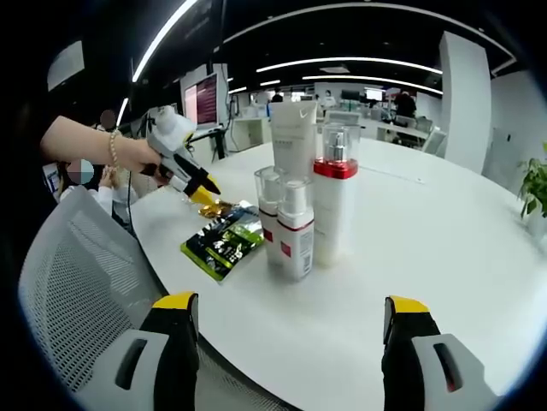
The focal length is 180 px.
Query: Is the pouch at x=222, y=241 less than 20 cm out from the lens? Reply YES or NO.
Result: NO
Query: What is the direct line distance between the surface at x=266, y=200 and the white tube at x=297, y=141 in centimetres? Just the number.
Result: 6.7
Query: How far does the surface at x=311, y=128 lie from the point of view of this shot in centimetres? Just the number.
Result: 15.7
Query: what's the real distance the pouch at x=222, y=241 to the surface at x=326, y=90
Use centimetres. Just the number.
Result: 556.5
